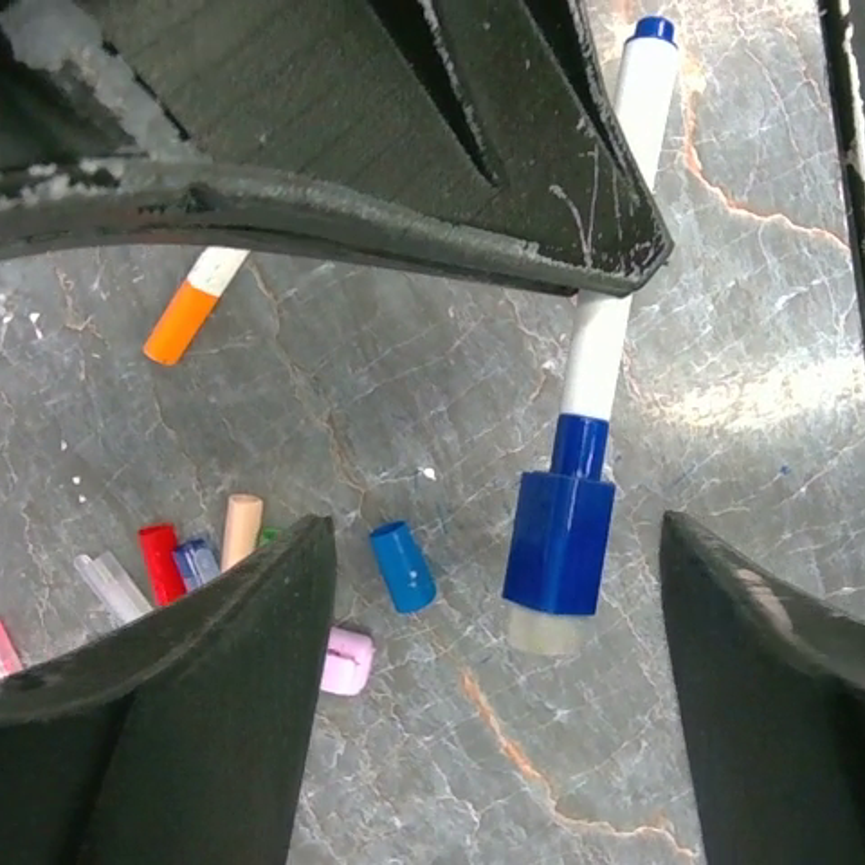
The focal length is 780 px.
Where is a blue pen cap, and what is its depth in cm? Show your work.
Position in the image: (400, 559)
Edges: (387, 523), (419, 609)
Apparent size = sqrt((419 - 387)^2 + (609 - 523)^2) = 92 px
True size ≈ 3.3 cm
Distance from the camera = focal length * true size / apparent size = 780 * 3.3 / 92 = 28.0 cm
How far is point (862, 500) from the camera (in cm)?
28.3
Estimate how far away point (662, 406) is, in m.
0.278
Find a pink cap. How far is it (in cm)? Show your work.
Position in the image: (348, 656)
Edges: (341, 694), (354, 634)
Apparent size = sqrt((354 - 341)^2 + (694 - 634)^2) = 61 px
True size ≈ 2.2 cm
Distance from the camera = focal length * true size / apparent size = 780 * 2.2 / 61 = 28.1 cm
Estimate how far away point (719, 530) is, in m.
0.286
